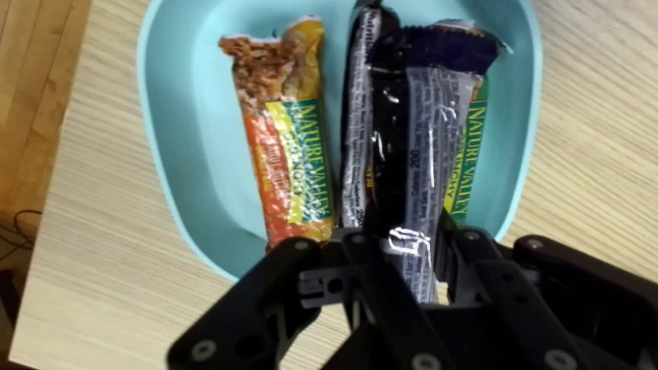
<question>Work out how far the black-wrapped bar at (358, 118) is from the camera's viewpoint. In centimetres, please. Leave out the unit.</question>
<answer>17.4</answer>
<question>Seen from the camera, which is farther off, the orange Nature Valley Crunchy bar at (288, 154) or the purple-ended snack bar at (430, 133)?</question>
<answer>orange Nature Valley Crunchy bar</answer>
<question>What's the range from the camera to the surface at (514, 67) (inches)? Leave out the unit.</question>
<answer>7.0</answer>
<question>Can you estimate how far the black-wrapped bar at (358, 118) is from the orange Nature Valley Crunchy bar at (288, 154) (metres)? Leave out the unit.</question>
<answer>0.038</answer>
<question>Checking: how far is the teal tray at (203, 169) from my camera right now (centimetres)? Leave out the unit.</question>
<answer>21.7</answer>
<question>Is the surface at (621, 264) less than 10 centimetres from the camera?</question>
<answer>No.</answer>
